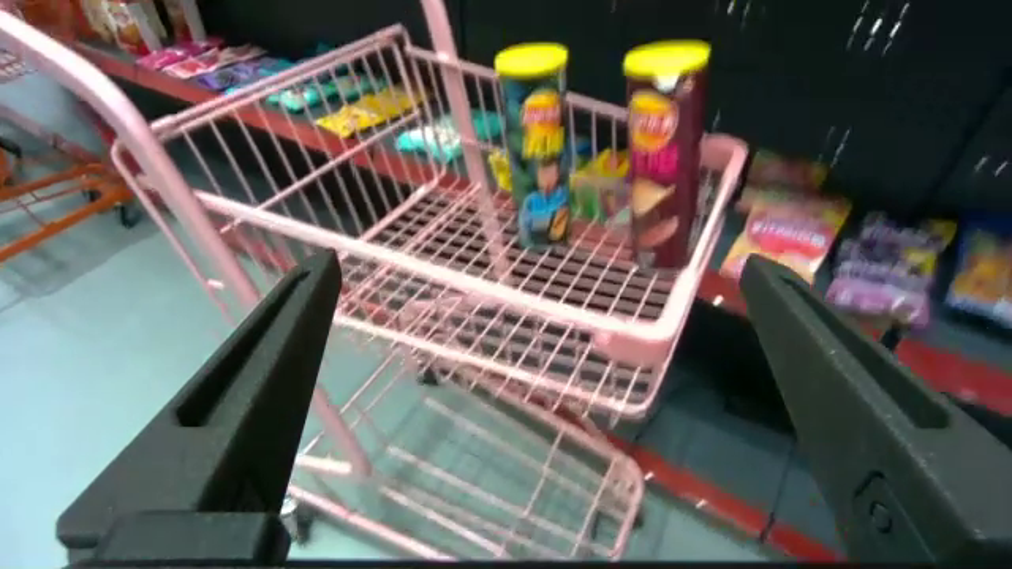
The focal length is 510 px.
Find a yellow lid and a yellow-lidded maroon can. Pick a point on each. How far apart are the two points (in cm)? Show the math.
Yellow lid: at (528, 60), depth ≈ 48.2 cm
Yellow-lidded maroon can: at (666, 64), depth ≈ 41.4 cm
Gap across the image ≈ 11.4 cm
Depth gap = 48.2 - 41.4 = 6.8 cm
Straight-line distance = sqrt(gap across the image^2 + depth gap^2) = sqrt(11.4^2 + 6.8^2) = 13.3 cm
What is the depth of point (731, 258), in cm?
70.5
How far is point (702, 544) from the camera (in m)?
0.924
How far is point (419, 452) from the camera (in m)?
1.045
